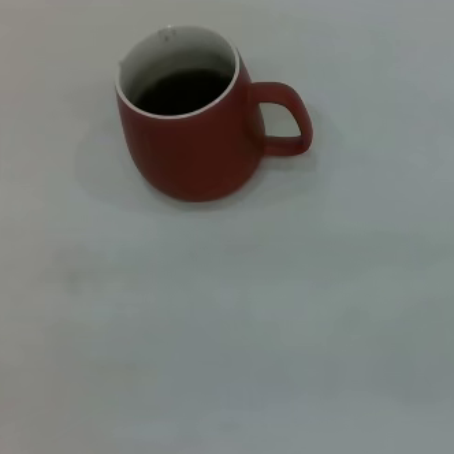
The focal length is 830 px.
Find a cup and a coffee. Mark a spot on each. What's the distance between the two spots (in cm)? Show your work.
Cup: pixel (196, 156), depth ≈ 53.6 cm
Coffee: pixel (185, 92), depth ≈ 58.4 cm
Difference in the image plane ≈ 5.5 cm
Depth difference = 58.4 − 53.6 = 4.8 cm
Distance = √(difference in the image plane² + depth difference²) = √(5.5² + 4.8²) = 7.3 cm
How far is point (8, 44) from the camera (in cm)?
66.3
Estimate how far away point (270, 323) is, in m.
0.532
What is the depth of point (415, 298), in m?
0.536
